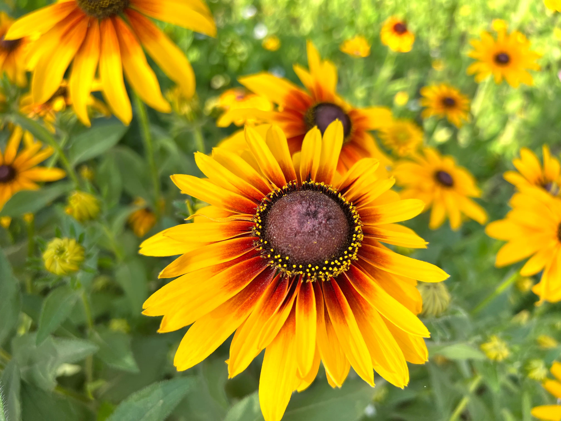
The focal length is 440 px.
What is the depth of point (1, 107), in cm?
15.2
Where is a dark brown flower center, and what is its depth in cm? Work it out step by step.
Position in the image: (308, 231)
Edge pixels: (257, 211), (357, 248)
Apparent size = sqrt((357 - 257)^2 + (248 - 211)^2) = 107 px
True size ≈ 2.7 cm
Distance from the camera = focal length * true size / apparent size = 440 * 2.7 / 107 = 11.1 cm
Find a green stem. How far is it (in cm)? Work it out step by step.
Position in the image: (148, 147)
Edge pixels: (135, 92), (159, 215)
Apparent size = sqrt((159 - 135)^2 + (215 - 92)^2) = 125 px
True size ≈ 4.6 cm
Distance from the camera = focal length * true size / apparent size = 440 * 4.6 / 125 = 16.2 cm
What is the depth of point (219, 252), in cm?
10.7
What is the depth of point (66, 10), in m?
0.132
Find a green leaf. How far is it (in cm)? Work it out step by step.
Position in the image: (95, 141)
Edge pixels: (68, 157), (124, 125)
Apparent size = sqrt((124 - 68)^2 + (157 - 125)^2) = 64 px
True size ≈ 2.3 cm
Distance from the camera = focal length * true size / apparent size = 440 * 2.3 / 64 = 15.8 cm
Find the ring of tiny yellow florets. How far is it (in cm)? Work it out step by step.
Position in the image: (329, 264)
Edge pixels: (255, 214), (357, 252)
Apparent size = sqrt((357 - 255)^2 + (252 - 214)^2) = 109 px
True size ≈ 2.8 cm
Distance from the camera = focal length * true size / apparent size = 440 * 2.8 / 109 = 11.3 cm
